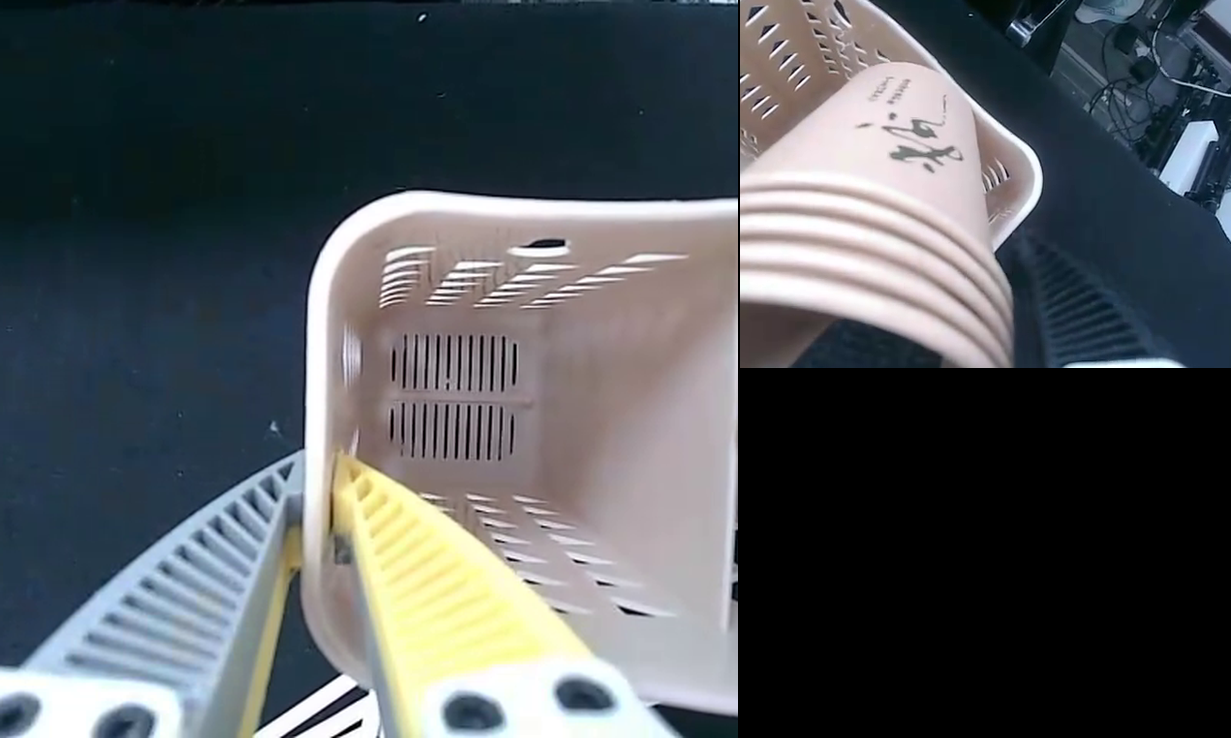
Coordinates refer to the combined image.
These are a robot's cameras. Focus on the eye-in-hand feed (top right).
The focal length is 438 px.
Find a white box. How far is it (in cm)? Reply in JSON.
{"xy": [1192, 155], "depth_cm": 84.7}
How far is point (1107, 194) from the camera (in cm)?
37.4
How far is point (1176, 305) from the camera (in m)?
0.372
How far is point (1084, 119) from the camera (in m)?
0.385
